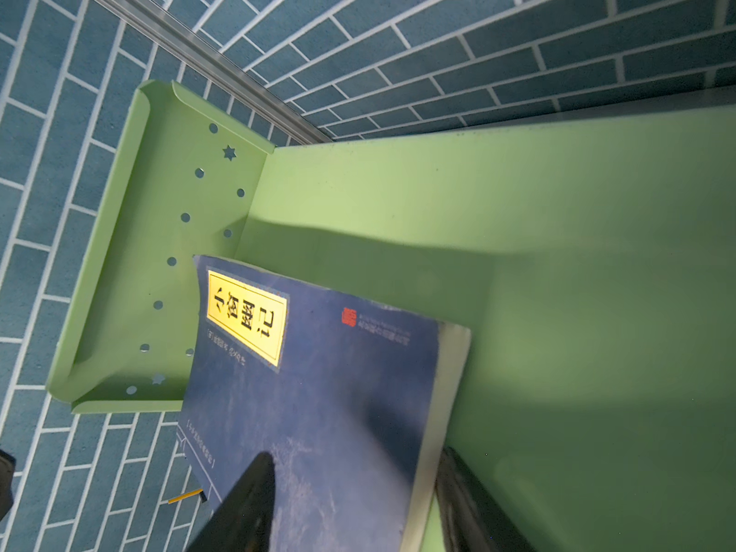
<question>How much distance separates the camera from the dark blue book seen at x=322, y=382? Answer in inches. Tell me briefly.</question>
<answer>About 4.6 inches from the camera.</answer>
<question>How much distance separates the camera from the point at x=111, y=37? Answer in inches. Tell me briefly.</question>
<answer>About 16.9 inches from the camera.</answer>
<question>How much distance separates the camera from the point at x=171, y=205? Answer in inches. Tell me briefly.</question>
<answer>About 7.9 inches from the camera.</answer>
